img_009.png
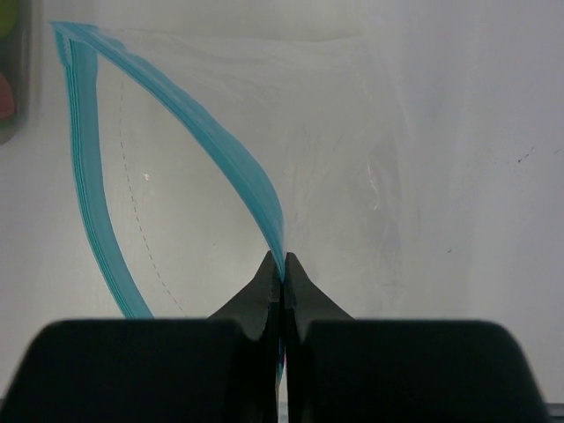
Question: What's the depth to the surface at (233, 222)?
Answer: 34.4cm.

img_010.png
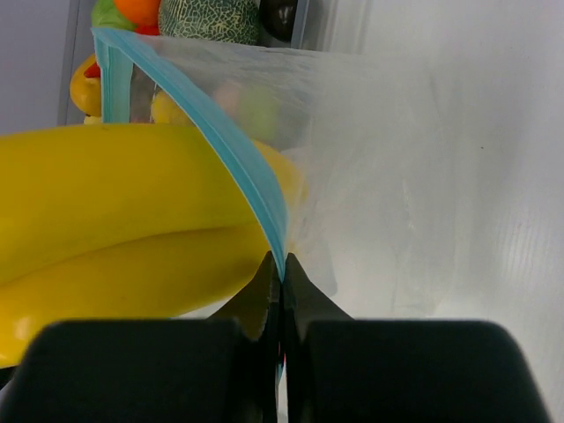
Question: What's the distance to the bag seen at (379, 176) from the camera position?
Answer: 35.6cm.

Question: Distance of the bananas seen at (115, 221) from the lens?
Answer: 10.8cm.

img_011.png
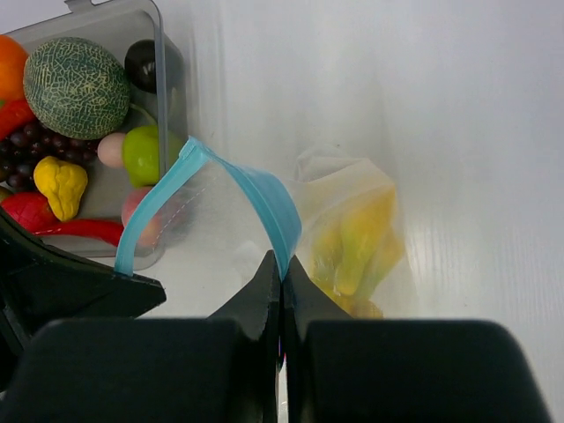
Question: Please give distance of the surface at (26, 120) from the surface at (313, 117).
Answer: 38.5cm.

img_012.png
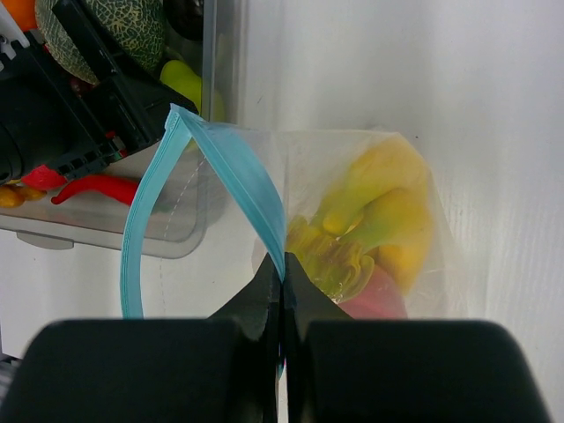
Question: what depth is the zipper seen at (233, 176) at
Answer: 12.6cm.

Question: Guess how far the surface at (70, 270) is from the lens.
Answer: 49.7cm.

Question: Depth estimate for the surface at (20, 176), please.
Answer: 22.0cm.

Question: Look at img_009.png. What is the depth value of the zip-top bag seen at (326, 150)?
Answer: 34.1cm.

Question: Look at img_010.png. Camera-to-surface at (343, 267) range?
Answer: 37.4cm.

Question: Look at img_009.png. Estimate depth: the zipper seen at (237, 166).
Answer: 33.5cm.

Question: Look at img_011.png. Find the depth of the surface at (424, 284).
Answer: 35.7cm.

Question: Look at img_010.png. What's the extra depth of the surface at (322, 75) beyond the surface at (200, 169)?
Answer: 23.5cm.

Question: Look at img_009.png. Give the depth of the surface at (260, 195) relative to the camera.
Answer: 34.3cm.

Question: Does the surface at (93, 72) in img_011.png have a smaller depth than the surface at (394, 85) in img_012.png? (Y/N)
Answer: N.

